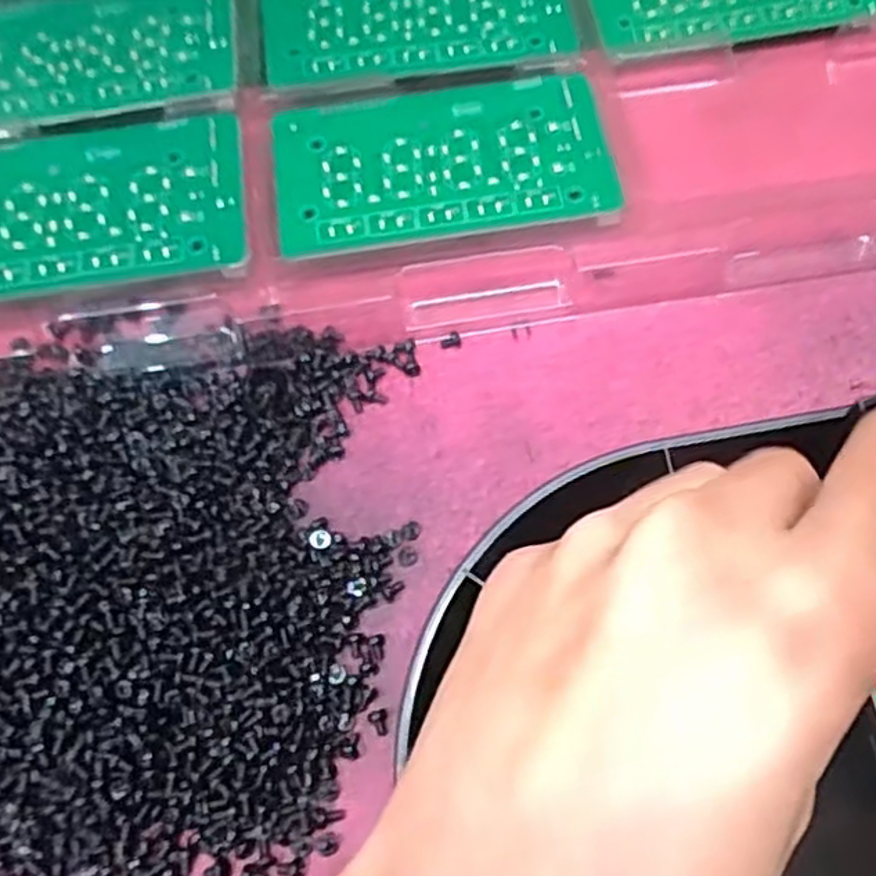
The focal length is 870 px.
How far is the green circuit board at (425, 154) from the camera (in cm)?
28.0
